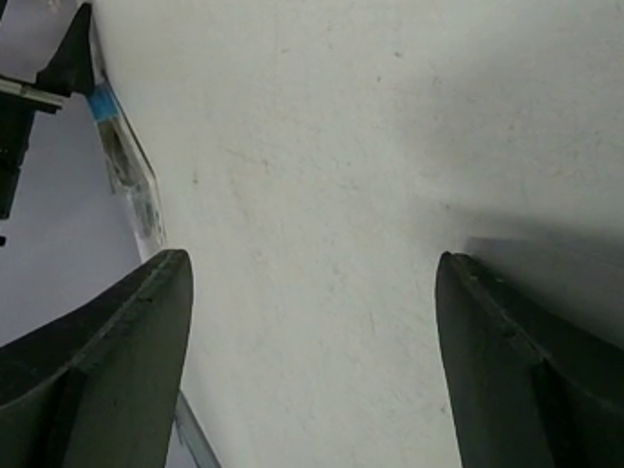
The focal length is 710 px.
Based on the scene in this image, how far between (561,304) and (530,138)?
0.029 meters

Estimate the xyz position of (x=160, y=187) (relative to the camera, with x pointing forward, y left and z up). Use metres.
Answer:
(0.515, 0.110, 0.034)

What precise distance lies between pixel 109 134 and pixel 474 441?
554 mm

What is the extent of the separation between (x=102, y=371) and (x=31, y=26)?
2.442 feet

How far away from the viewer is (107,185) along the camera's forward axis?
808mm

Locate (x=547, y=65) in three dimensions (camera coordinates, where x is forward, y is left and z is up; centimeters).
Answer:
(10.7, -3.6, 2.6)

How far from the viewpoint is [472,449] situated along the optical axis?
0.384ft

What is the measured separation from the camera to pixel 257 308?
0.330 meters

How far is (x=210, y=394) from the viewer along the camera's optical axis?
1.830ft

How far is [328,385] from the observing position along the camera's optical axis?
26.3 cm

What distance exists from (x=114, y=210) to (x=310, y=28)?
2.196 feet

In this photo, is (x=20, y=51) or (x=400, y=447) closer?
(x=400, y=447)

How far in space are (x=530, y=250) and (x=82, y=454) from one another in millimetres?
80

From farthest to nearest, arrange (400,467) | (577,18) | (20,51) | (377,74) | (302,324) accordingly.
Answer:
1. (20,51)
2. (302,324)
3. (400,467)
4. (377,74)
5. (577,18)

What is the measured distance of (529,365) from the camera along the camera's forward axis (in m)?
0.085

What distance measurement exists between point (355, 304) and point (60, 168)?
64.9 cm

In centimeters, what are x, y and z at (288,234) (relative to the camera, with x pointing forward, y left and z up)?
(25.7, 0.8, 0.0)

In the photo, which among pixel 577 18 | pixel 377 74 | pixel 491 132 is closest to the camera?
pixel 577 18

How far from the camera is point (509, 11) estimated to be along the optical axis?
11.1cm

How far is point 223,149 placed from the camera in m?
0.312

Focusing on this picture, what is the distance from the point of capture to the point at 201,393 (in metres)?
0.602

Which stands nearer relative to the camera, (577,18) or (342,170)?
(577,18)
